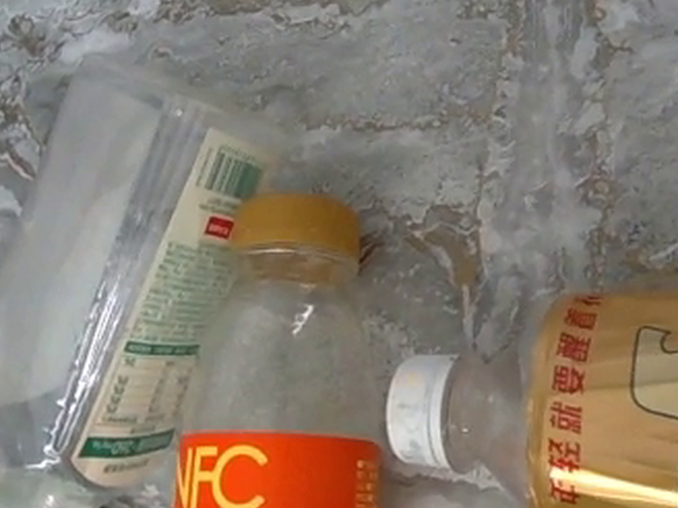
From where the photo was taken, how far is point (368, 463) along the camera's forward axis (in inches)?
9.06

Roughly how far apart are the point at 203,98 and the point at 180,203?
0.037 meters

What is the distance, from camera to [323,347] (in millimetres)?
240

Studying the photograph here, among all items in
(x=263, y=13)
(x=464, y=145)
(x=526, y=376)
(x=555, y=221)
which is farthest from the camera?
(x=263, y=13)

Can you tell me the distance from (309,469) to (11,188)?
22.3 cm

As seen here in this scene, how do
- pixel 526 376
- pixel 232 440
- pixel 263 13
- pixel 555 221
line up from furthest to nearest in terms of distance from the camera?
1. pixel 263 13
2. pixel 555 221
3. pixel 232 440
4. pixel 526 376

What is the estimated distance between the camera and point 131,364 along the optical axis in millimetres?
253

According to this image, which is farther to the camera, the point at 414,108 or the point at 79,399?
the point at 414,108

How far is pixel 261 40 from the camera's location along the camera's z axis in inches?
12.59

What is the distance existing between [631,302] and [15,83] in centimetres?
30.9

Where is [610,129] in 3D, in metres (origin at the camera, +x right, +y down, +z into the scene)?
(0.085, -0.039, 0.244)

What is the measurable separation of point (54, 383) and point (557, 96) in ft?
0.587

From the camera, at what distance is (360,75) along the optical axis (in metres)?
0.294

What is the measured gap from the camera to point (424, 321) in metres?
0.261

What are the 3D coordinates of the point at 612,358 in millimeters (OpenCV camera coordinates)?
(60, 23, 170)

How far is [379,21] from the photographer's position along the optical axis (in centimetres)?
29.5

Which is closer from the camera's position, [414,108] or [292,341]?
[292,341]

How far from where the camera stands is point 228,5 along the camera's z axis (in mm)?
332

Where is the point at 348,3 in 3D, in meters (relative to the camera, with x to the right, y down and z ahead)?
(0.004, -0.094, 0.303)

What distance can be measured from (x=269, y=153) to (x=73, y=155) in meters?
0.061

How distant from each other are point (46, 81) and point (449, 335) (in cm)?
22.7

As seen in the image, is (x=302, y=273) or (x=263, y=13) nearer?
(x=302, y=273)

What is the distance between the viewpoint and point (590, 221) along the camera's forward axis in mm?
241
